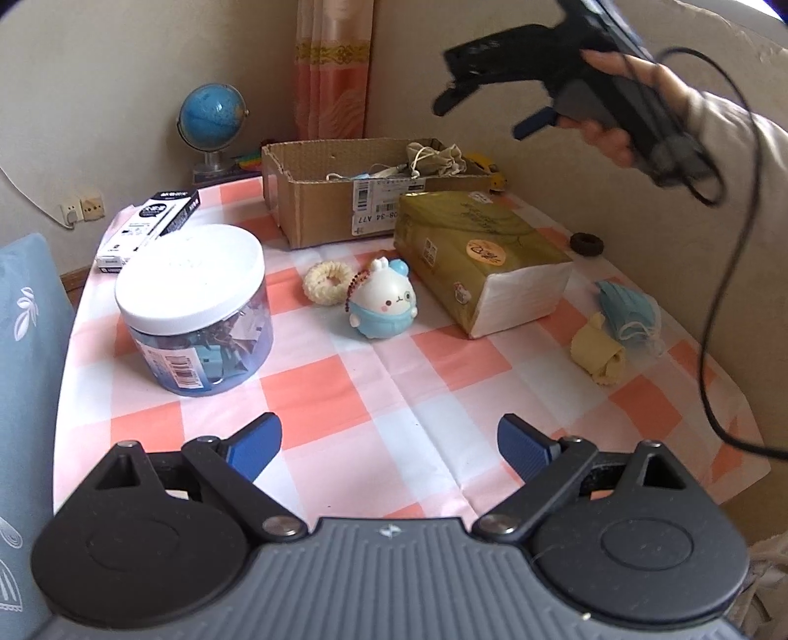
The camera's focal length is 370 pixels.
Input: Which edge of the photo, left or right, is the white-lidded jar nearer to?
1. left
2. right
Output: 1.
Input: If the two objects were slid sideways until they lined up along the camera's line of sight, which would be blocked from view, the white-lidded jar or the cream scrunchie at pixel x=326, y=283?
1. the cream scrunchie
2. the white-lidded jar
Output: 1.
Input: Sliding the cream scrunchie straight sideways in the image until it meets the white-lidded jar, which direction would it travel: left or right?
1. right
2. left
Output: 2.
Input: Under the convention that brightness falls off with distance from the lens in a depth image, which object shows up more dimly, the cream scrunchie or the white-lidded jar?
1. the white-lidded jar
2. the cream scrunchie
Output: 2.
